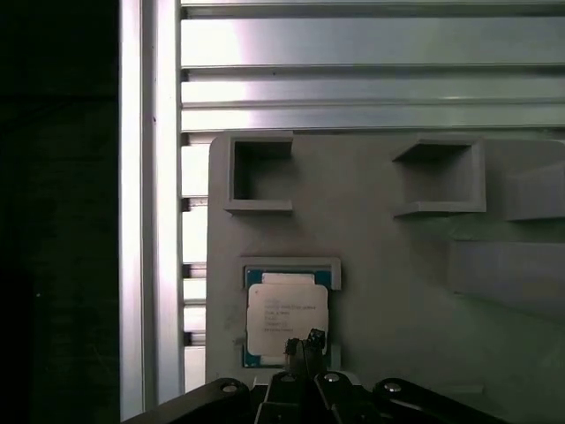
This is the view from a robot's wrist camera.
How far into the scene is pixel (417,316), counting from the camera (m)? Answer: 0.204 m.
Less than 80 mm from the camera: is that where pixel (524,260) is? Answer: No.
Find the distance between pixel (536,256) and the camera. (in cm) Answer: 13.9 cm.
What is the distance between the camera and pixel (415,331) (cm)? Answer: 20.3 cm.
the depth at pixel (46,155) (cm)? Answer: 104.9 cm.
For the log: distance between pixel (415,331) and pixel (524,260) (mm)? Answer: 80 mm.
